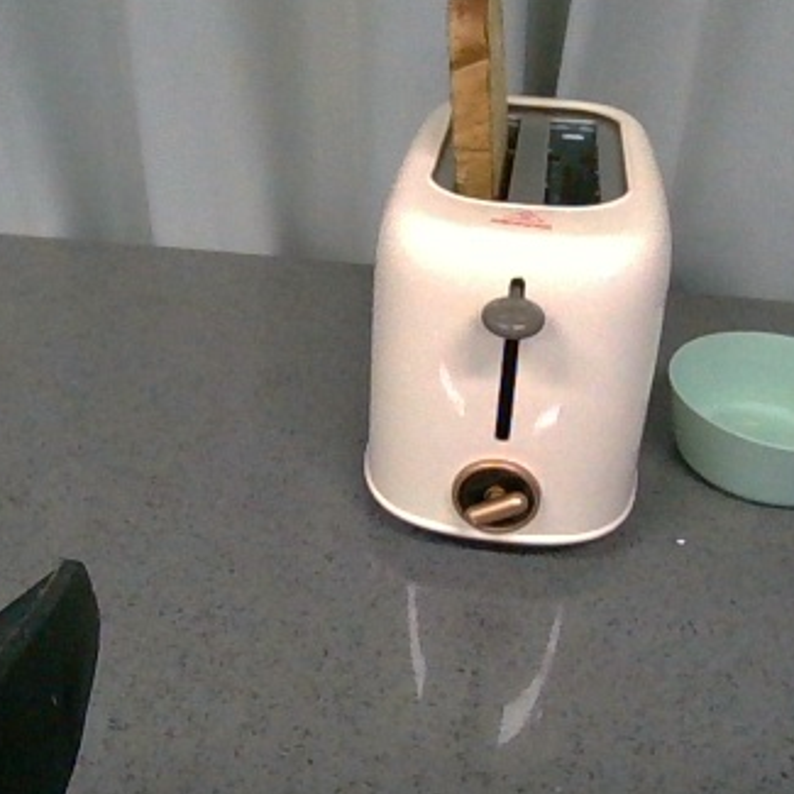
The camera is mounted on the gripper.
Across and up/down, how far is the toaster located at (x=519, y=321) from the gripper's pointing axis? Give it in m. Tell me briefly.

Shift 0.040 meters to the right and 0.088 meters down.

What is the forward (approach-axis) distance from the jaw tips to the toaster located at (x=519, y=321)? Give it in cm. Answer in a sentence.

The axial distance from the jaws to the toaster located at (x=519, y=321) is 25.3 centimeters.

